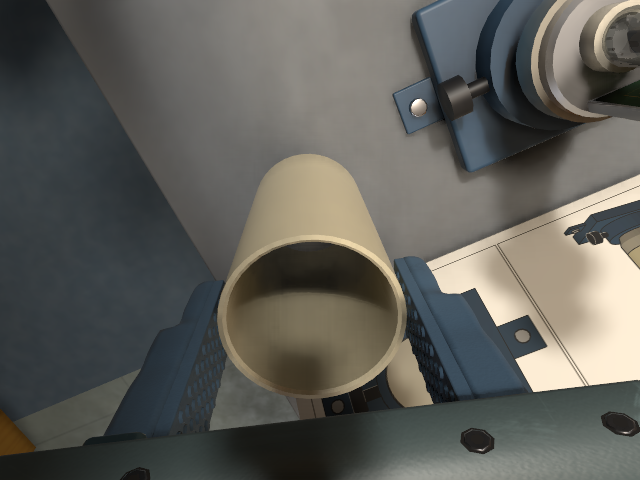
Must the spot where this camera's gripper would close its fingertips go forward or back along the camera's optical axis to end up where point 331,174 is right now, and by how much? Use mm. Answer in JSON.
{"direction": "forward", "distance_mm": 43}

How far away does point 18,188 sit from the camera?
3.563 ft

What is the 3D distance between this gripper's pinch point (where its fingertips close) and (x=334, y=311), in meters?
0.035

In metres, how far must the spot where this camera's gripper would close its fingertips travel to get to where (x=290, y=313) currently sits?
0.036

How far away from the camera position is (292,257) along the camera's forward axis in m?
0.249

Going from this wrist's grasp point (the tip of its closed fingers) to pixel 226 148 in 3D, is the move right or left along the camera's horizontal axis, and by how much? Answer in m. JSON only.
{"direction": "left", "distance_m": 0.050}

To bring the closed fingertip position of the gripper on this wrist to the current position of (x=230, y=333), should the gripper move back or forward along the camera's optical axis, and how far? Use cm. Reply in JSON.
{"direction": "back", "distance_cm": 1.8}

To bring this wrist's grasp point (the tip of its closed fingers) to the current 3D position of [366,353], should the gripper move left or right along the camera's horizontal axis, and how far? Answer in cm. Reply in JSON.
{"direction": "right", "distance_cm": 1.9}

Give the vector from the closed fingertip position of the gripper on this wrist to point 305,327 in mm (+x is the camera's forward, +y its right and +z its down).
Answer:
(24, -3, 17)

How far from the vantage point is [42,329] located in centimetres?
122.9

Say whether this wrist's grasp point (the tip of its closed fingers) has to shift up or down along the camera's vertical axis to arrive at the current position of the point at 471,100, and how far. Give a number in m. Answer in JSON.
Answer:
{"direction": "up", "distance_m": 0.087}

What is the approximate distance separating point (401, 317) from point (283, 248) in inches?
4.88

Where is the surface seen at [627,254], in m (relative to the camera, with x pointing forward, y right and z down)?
(0.244, 0.164, 0.008)

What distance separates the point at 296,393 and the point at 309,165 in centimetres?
10.7

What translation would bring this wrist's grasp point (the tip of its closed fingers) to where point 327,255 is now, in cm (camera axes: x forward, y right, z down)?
(8.8, 0.7, -1.1)

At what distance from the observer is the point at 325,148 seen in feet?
0.852

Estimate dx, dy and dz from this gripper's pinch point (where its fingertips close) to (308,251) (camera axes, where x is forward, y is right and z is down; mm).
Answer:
(120, -4, -12)

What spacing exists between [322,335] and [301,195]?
0.185 feet

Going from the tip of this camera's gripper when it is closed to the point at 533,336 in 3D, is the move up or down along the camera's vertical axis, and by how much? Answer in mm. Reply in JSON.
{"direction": "down", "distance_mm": 31}

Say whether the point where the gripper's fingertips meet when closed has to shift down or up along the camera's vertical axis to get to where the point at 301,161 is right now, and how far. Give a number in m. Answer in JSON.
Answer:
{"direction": "up", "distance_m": 0.058}
